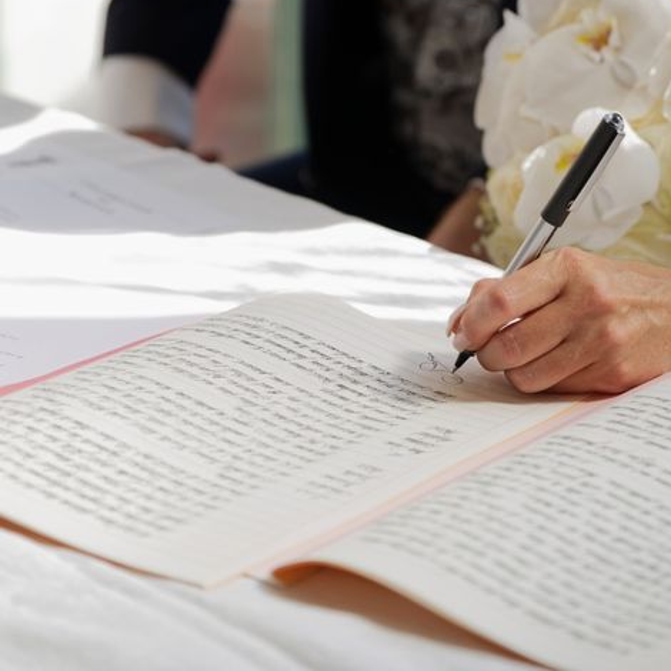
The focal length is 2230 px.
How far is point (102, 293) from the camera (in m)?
1.00
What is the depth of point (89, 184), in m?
1.15
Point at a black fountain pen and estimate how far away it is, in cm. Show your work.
Pixel: (566, 199)
Edge pixels: (454, 373), (620, 116)
Size in pixels = sqrt((620 - 454)^2 + (373 - 116)^2) = 306 px
Physical size: about 12.8 cm
Depth = focal length * physical size / size in pixels = 2230 * 12.8 / 306 = 93.3 cm
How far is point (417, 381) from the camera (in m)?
0.90
